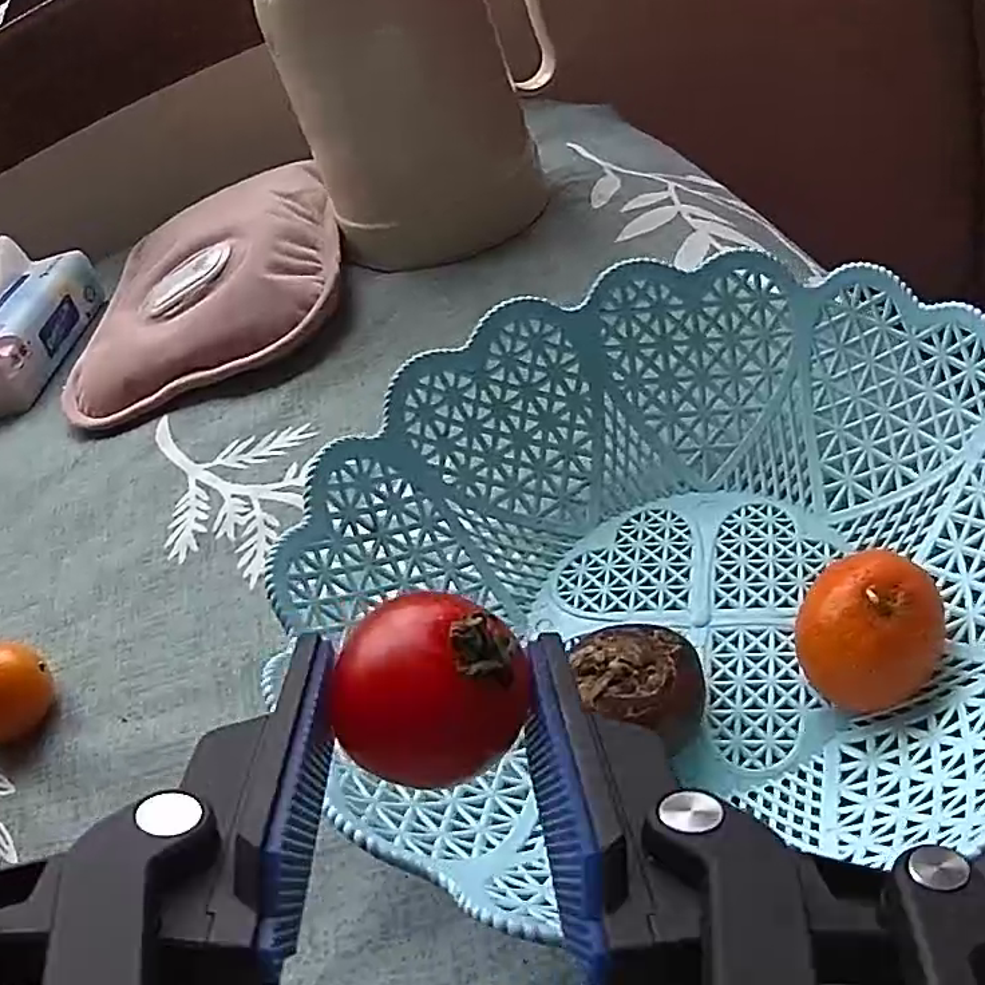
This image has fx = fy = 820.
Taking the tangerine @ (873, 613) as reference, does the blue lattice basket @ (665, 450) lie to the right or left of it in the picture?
left
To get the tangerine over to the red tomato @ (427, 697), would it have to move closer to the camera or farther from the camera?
closer
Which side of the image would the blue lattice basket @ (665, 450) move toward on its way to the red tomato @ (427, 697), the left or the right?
left
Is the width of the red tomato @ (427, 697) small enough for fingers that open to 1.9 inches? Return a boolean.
true
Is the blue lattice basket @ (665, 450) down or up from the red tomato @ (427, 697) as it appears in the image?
up
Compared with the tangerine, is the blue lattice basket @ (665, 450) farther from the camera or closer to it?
farther
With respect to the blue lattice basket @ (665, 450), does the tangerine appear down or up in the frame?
down
